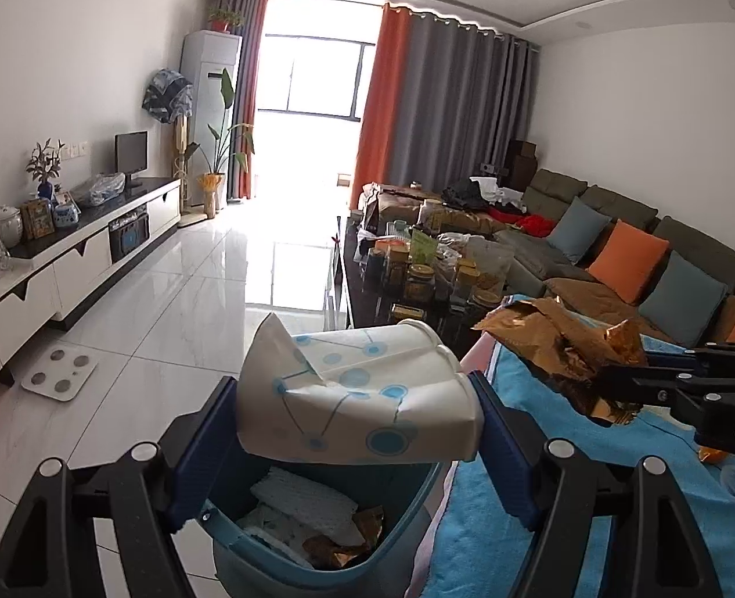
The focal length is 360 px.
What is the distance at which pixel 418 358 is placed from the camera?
0.395 ft

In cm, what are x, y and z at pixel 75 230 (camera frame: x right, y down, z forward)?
(-135.8, -30.7, 123.1)

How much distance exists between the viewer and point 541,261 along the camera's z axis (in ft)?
6.190

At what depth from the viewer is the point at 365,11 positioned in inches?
113.82

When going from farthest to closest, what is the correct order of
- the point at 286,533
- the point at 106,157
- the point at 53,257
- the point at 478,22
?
the point at 478,22
the point at 106,157
the point at 53,257
the point at 286,533

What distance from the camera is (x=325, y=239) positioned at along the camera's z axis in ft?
9.670

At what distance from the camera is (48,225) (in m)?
1.121

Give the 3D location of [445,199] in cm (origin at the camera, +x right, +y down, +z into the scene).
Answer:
(65.9, -82.4, 286.1)

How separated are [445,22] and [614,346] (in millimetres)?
4059

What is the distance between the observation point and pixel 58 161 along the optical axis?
1176 mm

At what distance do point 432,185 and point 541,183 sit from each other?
1.239m

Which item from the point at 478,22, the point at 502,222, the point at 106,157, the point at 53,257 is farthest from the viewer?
the point at 478,22

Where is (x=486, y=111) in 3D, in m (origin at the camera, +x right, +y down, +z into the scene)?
(1.320, -2.022, 3.356)

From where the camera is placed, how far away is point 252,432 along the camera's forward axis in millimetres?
100

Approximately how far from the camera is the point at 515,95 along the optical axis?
3258 mm

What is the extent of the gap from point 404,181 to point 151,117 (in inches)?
101.31

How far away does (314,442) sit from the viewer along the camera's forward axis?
0.098 metres

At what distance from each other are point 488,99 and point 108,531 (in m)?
4.347

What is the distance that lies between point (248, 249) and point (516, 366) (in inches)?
95.31

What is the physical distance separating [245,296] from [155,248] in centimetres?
95.8

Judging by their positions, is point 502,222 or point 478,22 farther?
point 478,22

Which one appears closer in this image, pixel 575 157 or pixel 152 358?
pixel 152 358
